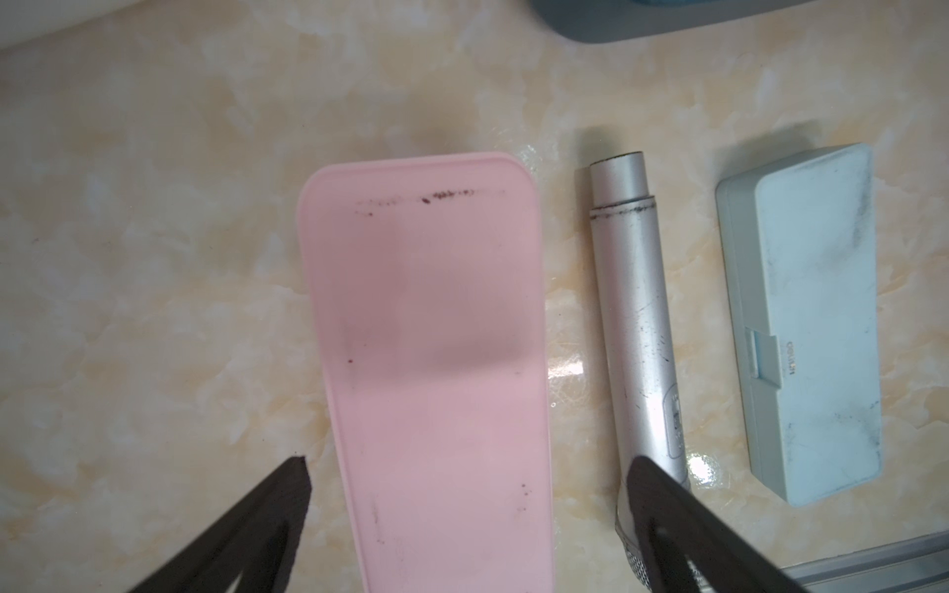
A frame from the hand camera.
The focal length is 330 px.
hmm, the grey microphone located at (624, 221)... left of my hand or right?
right
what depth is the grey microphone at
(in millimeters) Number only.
157
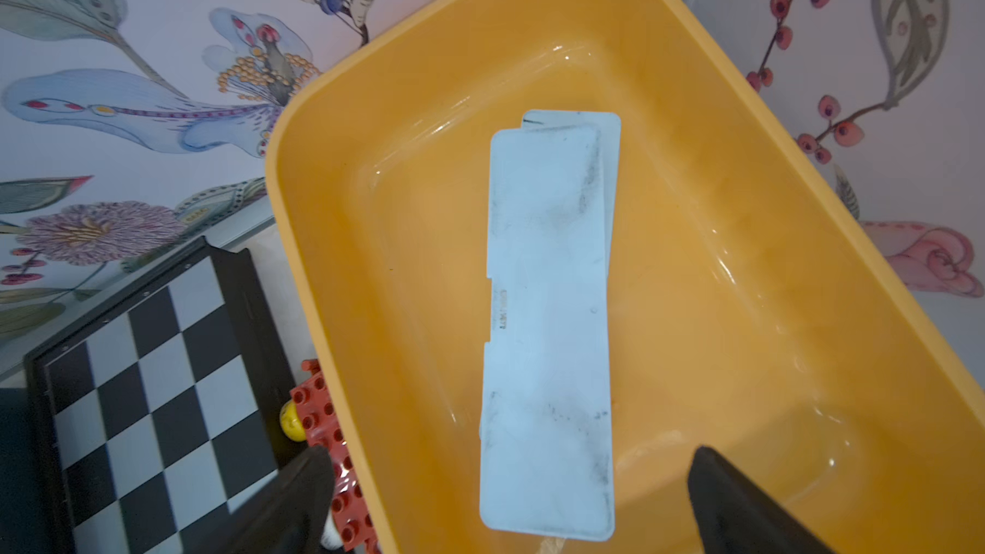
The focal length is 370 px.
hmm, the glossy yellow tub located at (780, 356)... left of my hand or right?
right
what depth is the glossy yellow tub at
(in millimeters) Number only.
214
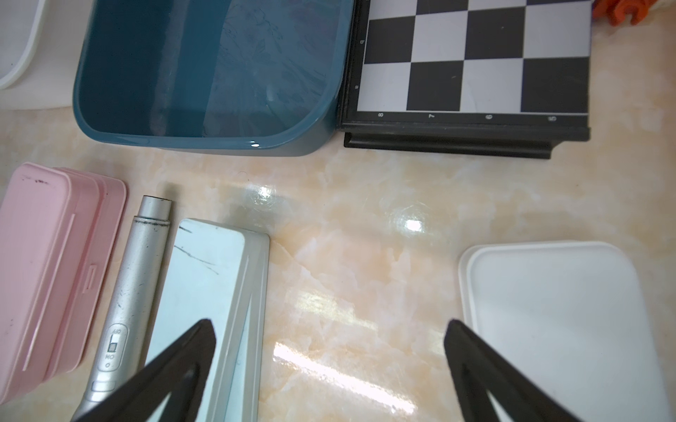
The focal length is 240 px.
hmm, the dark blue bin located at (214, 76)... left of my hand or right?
left
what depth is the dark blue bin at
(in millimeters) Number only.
261
